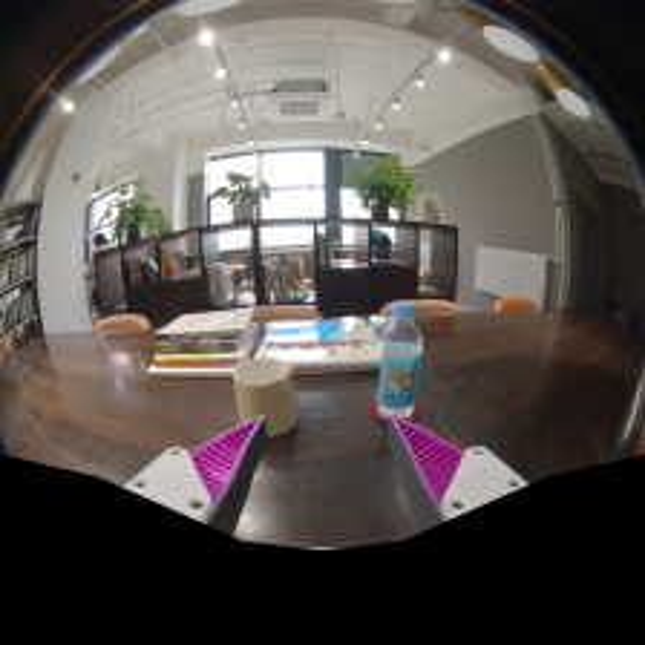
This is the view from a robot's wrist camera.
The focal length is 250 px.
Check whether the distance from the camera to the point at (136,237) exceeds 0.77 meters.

Yep

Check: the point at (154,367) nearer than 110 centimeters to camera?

Yep

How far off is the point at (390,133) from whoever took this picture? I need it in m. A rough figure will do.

4.63 meters

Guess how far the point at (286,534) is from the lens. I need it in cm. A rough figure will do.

18 centimeters

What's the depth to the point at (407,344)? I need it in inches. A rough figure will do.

12 inches

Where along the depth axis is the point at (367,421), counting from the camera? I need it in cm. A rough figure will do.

35 centimeters

